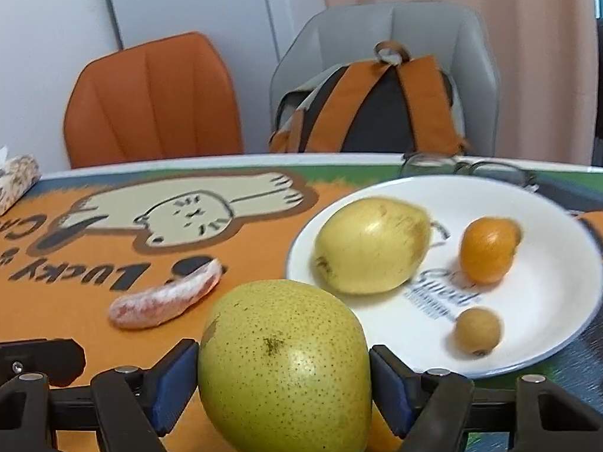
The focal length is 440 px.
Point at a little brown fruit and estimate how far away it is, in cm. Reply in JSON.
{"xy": [478, 331], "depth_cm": 21.8}
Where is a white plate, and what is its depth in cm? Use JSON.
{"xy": [558, 232], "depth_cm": 26.4}
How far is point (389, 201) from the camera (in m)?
0.273
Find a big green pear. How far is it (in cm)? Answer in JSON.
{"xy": [283, 374], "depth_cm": 11.2}
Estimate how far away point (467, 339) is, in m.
0.222
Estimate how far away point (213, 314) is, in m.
0.138
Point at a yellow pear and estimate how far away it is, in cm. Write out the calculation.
Location: (372, 243)
Opposite edges: (314, 239), (426, 255)
Span in the image = √((426 - 314)² + (255 - 239)²) = 113 px
Physical span ≈ 7.2 cm
Depth = focal length × physical span / span in the image = 440 × 7.2 / 113 = 28.0 cm
